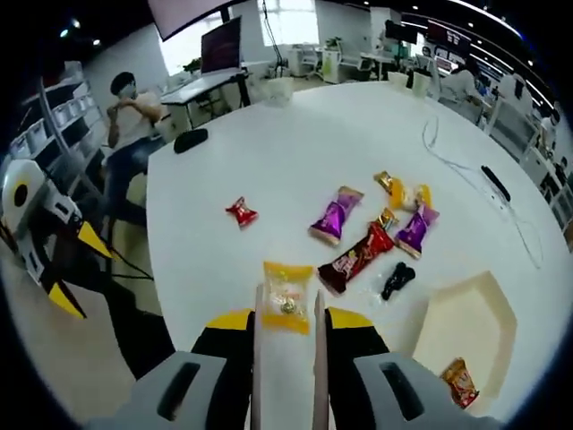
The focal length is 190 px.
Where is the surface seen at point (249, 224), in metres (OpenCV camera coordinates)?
(-0.053, 0.004, 0.249)

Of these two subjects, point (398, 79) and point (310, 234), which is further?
point (398, 79)

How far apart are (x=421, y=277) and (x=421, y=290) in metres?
0.02

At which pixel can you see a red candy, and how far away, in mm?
(241, 212), 247 mm

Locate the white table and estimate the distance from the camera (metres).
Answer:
[224,179], 0.310 metres

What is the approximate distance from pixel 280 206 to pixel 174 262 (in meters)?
0.17

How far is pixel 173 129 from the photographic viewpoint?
2316mm

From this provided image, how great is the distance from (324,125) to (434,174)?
261 mm

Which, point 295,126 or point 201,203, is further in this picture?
point 295,126

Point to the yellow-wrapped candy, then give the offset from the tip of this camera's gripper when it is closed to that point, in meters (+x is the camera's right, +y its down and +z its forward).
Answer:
(287, 296), offset (-0.013, 0.017, 0.044)

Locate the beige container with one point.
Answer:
[488,304]

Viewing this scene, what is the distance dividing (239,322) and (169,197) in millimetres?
314

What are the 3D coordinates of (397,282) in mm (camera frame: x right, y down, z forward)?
(117, 66, 175)

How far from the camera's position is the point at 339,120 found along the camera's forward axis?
402mm

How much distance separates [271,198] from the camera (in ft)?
0.89

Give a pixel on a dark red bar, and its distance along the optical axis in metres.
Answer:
(357, 258), 0.192 metres

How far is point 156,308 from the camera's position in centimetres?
86.7

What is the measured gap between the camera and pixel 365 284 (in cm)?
18.7

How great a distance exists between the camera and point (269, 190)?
0.28 meters

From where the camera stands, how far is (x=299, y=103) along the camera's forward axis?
0.49 m

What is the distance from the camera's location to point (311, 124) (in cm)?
39.9

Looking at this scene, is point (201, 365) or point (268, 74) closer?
point (201, 365)
